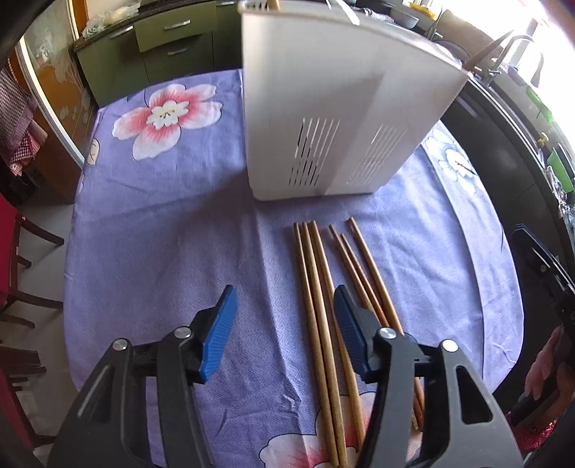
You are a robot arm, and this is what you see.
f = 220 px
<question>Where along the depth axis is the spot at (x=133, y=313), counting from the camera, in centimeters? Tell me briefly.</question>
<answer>The spot at (x=133, y=313) appears at a camera distance of 14.7 cm.</answer>
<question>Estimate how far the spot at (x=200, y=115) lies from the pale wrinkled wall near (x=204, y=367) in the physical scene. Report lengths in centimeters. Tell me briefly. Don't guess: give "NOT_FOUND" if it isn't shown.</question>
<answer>NOT_FOUND</answer>
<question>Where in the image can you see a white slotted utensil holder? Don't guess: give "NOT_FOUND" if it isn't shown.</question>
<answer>(x=334, y=118)</answer>
